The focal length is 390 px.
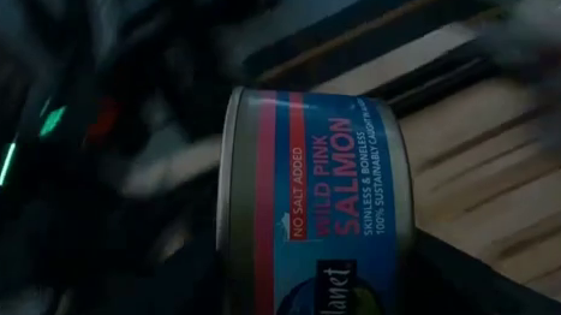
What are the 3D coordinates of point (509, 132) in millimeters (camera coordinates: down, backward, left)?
(-16, -263, -154)

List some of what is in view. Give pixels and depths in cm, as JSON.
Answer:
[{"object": "salmon can", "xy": [315, 239], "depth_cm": 7.9}]

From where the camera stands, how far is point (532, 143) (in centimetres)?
25.0

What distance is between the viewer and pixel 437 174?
10.28 inches

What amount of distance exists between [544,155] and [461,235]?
7.6 cm

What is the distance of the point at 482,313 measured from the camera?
62 mm

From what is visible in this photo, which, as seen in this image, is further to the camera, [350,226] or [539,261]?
[539,261]

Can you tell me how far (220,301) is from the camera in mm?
87

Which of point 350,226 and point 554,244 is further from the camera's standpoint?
point 554,244

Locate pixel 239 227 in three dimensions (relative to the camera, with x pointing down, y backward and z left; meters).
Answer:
(0.014, -0.079, 0.008)

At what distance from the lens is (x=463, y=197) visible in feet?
0.79

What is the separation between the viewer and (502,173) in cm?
24.3

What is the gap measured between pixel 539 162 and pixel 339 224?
0.22 metres

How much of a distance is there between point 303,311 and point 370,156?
3.6cm

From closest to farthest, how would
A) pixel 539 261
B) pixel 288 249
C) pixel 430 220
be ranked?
pixel 288 249 < pixel 539 261 < pixel 430 220

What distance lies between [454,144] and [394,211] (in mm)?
215

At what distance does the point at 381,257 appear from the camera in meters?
0.08

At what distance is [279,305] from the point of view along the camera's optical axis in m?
0.08
